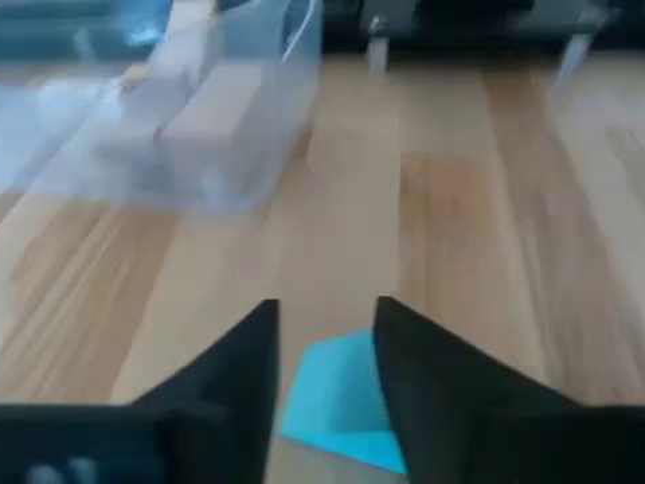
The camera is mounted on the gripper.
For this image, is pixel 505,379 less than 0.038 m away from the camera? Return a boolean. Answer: False
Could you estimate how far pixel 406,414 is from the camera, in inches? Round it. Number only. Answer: 3
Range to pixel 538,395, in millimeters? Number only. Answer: 65
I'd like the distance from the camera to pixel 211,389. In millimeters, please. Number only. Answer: 61
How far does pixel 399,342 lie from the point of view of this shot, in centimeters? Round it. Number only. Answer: 9
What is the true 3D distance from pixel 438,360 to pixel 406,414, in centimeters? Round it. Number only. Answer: 2
